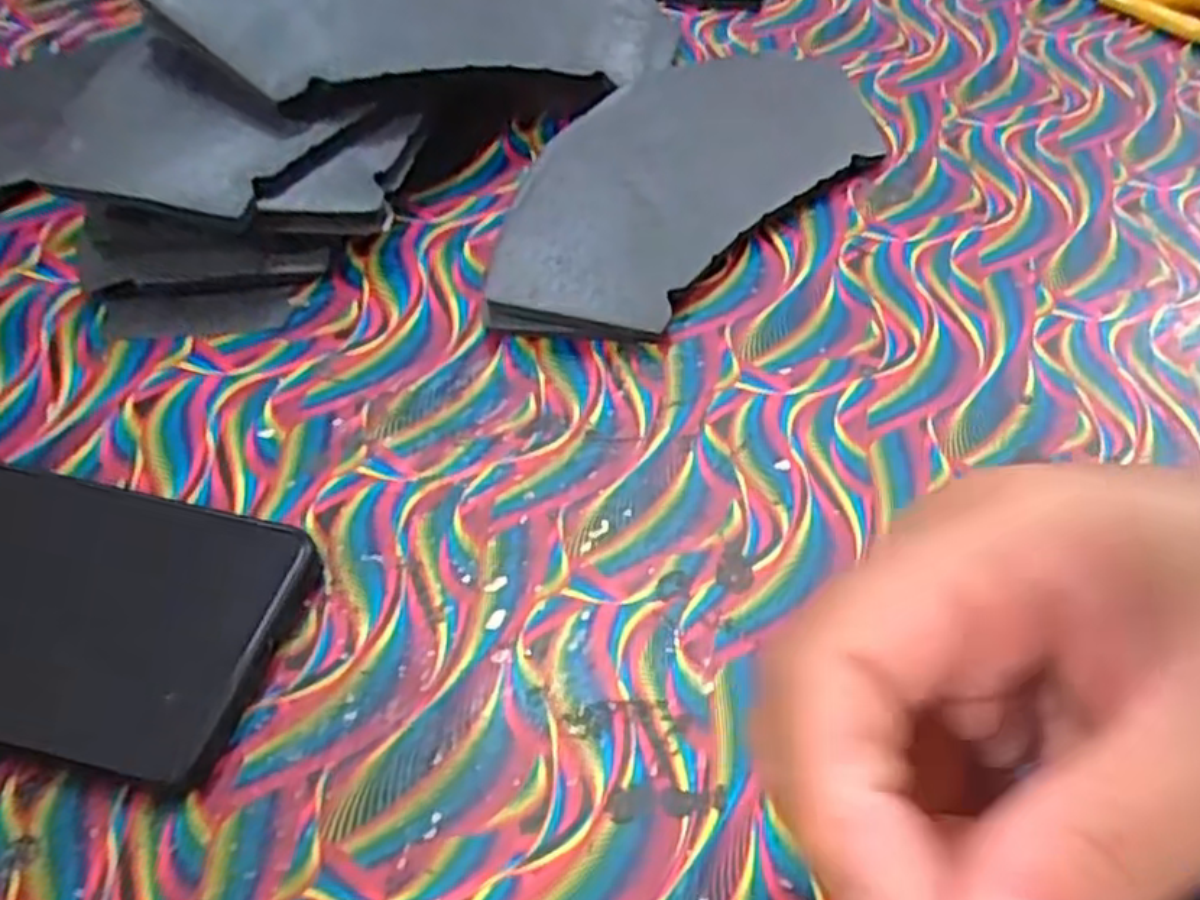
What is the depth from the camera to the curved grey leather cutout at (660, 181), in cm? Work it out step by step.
Edges: (491, 327), (825, 60)
Actual span across the view ≈ 17.4 cm
Span in pixels = √((825 - 491)² + (327 - 60)²) = 428 px
Focal length ≈ 930 px
Distance from the camera = focal length × actual span / span in pixels = 930 × 17.4 / 428 = 37.8 cm
